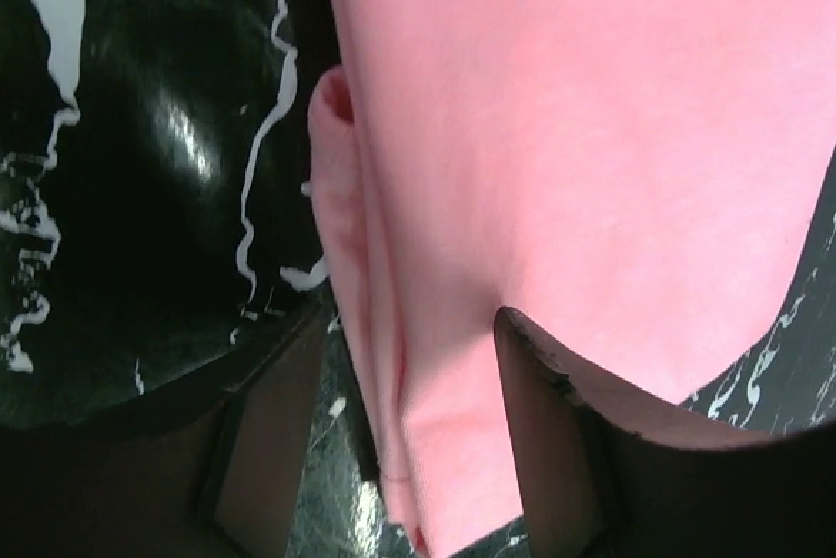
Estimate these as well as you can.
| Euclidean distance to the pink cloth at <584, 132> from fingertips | 8 cm |
